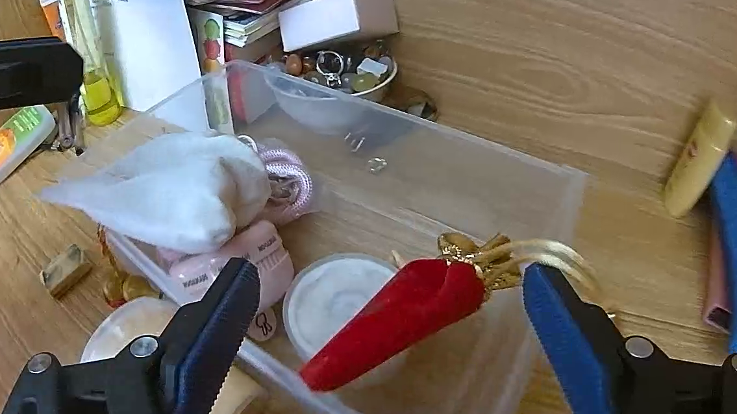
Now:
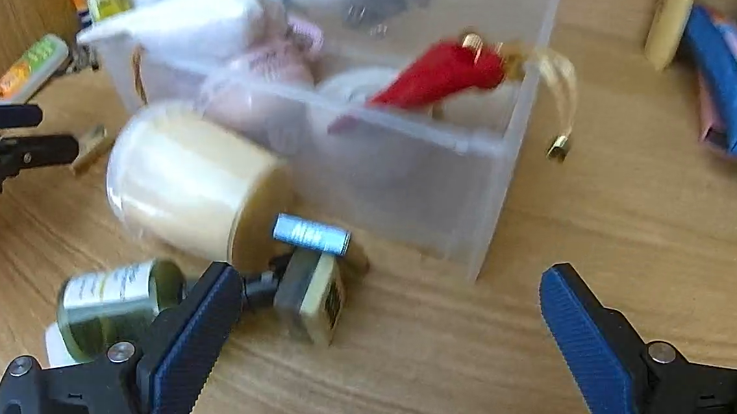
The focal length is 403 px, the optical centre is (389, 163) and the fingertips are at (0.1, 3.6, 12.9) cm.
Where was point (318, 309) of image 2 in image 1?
out of view
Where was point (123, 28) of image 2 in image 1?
[81, 206]
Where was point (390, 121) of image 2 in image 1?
out of view
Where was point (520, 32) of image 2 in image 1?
[531, 212]
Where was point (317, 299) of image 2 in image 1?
out of view
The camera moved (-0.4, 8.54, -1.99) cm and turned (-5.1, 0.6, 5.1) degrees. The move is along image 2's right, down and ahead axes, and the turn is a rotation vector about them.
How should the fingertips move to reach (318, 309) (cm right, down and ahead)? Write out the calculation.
Match in image 1: out of view, so can't triangulate
Estimated depth: about 12.9 cm
Right of the camera: about -2.4 cm
Down from the camera: about 5.0 cm
Offset = (right, down, depth) - fingertips = (-2.4, 5.0, 12.9) - (0.1, 3.6, 12.9) = (-2.5, 1.4, 0.0) cm
Is that point where the fingertips would close? maybe
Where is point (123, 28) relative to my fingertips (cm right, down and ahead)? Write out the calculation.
Match in image 1: (81, 206)
Lens distortion: too large to triangulate
Estimated depth: about 16.1 cm
Right of the camera: about -13.3 cm
Down from the camera: about -6.8 cm
Offset = (right, down, depth) - fingertips = (-13.3, -6.8, 16.1) - (0.1, 3.6, 12.9) = (-13.4, -10.4, 3.2) cm
Is that point where the fingertips would close? no
